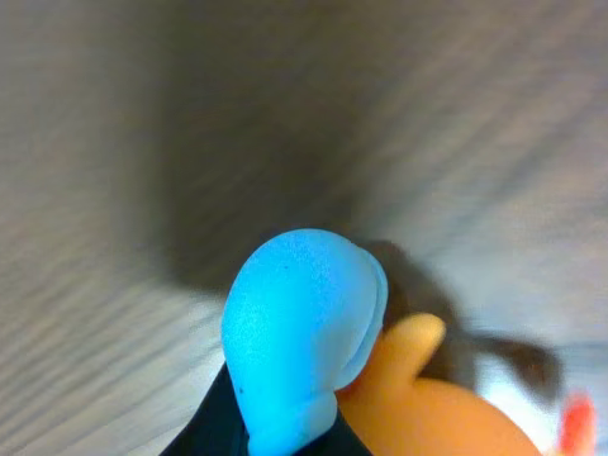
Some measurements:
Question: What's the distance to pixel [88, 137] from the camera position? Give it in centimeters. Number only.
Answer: 11.5

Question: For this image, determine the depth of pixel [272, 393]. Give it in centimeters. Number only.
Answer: 6.5

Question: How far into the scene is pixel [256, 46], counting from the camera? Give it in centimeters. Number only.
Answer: 10.8

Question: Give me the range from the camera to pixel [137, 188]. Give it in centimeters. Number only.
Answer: 11.7

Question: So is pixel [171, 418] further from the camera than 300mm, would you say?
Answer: no

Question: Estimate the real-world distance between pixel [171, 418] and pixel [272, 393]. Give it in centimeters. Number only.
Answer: 8.4

